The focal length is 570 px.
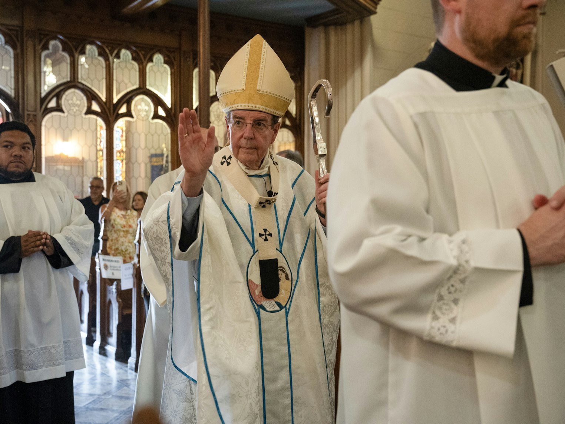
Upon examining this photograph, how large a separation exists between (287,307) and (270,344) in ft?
0.55

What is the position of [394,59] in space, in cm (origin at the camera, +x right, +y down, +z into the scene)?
(157, -213, 795)

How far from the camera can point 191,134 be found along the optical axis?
2099 mm

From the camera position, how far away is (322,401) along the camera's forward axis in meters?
2.40

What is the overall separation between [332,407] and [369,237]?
148 cm

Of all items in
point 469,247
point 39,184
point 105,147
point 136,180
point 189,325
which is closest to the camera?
point 469,247

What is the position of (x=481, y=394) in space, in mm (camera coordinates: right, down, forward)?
(442, 404, 1261)

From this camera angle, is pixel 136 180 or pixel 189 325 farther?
pixel 136 180

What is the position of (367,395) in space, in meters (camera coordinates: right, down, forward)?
(0.20, 0.44, 1.37)

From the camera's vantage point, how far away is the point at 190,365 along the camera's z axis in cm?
223

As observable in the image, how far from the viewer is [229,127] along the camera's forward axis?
263cm

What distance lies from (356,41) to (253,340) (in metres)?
6.19

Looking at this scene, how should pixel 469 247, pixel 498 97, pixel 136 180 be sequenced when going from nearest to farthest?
pixel 469 247 → pixel 498 97 → pixel 136 180

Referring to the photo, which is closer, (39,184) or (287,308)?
(287,308)

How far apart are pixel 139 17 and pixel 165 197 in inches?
212

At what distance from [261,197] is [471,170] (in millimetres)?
1258

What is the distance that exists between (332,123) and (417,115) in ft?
21.6

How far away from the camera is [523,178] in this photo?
132 centimetres

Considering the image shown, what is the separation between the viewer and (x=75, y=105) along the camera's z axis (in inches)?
303

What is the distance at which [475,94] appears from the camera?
1.40 metres

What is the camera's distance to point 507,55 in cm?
139

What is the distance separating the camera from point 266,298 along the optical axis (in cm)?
238

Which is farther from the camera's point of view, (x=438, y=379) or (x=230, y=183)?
(x=230, y=183)
